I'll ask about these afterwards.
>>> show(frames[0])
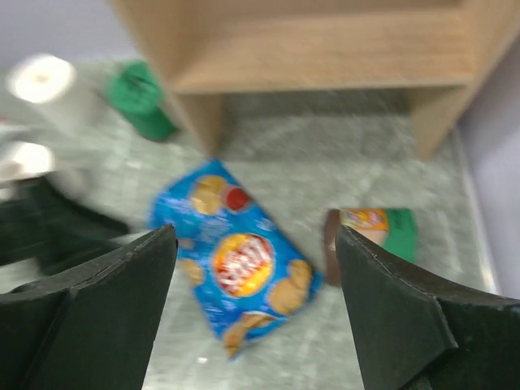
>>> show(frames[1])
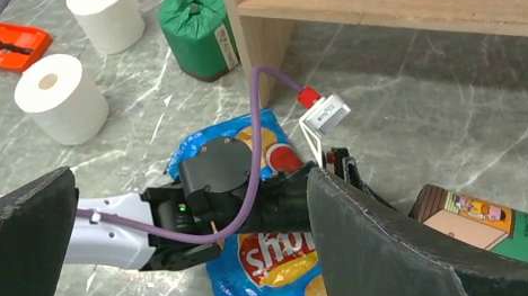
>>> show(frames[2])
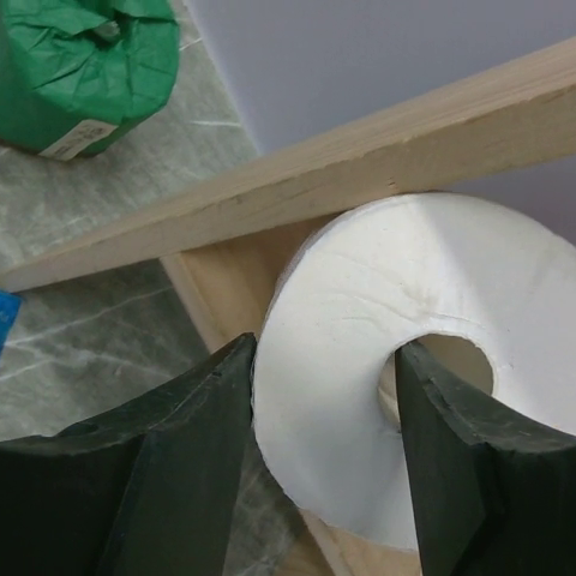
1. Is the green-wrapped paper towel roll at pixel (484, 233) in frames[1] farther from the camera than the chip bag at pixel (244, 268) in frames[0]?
No
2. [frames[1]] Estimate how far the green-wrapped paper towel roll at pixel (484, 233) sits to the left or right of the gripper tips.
Right 25.7 cm
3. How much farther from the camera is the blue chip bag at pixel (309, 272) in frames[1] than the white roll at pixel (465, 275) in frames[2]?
35.4 cm
